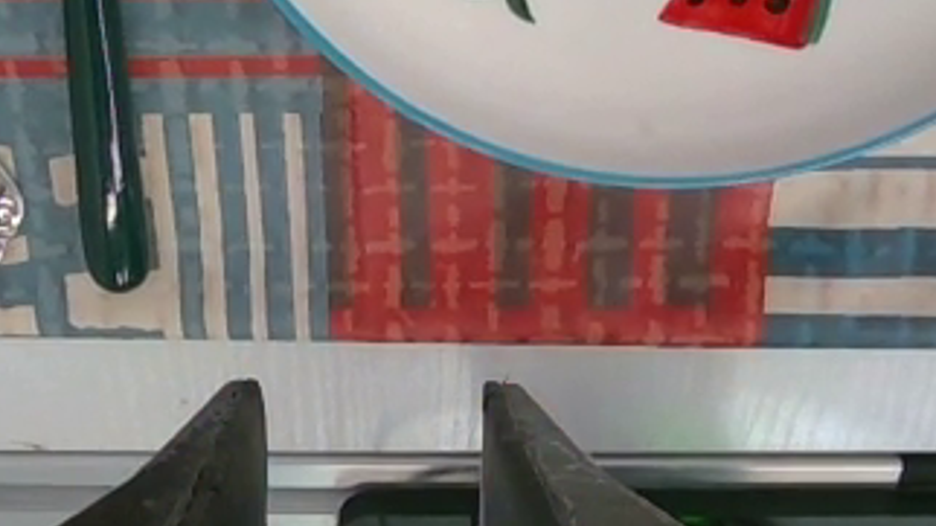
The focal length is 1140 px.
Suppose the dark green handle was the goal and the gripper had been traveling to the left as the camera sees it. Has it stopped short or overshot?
Stopped short

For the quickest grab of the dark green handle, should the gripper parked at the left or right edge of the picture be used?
Left

